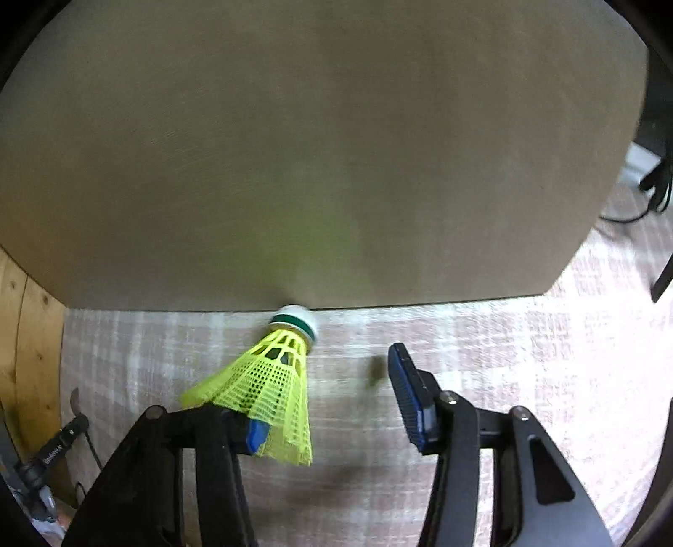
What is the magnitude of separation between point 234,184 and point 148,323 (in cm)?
15.9

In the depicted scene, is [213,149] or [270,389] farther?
[270,389]

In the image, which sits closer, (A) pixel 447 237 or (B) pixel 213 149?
(B) pixel 213 149

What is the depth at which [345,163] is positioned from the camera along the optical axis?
0.209ft

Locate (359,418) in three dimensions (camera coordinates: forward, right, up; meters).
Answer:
(0.113, 0.010, -0.068)

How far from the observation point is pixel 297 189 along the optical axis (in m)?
0.071

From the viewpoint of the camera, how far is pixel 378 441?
107 millimetres

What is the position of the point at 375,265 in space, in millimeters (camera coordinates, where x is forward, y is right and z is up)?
(102, 15, 5)

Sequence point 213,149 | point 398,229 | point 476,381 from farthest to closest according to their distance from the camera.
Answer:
point 476,381 → point 398,229 → point 213,149

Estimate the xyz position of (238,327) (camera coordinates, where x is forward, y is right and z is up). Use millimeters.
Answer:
(143, -58, -28)

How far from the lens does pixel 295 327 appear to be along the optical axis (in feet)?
0.385

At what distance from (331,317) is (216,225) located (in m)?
0.075

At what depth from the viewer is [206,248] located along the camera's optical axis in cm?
9.6

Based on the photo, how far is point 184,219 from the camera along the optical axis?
8.1 cm

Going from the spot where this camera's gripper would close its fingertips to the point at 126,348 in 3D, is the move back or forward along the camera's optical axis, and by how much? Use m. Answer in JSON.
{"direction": "forward", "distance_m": 0.028}

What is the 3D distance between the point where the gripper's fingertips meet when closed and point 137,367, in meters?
0.161

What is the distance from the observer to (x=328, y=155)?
0.201ft

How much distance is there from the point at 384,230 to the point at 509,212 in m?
0.045

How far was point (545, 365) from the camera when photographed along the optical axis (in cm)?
9.9

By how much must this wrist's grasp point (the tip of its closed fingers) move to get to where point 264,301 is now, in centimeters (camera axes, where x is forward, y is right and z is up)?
(0.4, -3.9, 2.4)

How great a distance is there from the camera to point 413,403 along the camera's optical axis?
0.249ft

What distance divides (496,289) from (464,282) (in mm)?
22

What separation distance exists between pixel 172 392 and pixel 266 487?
87mm

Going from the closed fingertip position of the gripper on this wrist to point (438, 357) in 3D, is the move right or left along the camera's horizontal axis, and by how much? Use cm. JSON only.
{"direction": "right", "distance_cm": 4.8}

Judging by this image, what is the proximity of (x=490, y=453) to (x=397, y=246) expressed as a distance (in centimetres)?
11.7

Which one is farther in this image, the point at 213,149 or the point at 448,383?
the point at 448,383

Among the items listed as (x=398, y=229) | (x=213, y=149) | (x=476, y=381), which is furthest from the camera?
(x=476, y=381)
